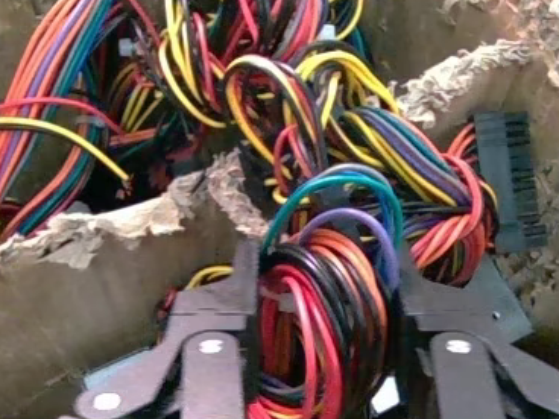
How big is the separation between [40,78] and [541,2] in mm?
167

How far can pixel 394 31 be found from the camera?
0.991ft

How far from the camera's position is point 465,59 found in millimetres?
231

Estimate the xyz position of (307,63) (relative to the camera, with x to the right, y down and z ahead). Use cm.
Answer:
(0.8, -4.0, 18.7)

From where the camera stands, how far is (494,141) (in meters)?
0.24

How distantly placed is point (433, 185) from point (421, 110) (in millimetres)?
57

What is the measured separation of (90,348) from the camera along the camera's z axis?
0.24m

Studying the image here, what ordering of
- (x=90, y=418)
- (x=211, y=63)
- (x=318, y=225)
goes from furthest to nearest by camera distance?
(x=211, y=63) > (x=318, y=225) > (x=90, y=418)

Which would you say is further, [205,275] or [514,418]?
[205,275]

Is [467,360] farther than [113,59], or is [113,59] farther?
[113,59]

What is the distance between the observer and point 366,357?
0.425 feet

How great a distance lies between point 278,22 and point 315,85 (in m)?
0.02

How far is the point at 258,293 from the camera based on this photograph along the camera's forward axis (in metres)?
0.13

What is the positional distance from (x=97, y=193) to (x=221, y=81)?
0.232 ft

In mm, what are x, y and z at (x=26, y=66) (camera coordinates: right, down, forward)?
(-79, -45, 211)

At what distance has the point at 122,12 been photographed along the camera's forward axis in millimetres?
227

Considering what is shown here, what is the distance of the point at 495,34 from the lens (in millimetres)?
251
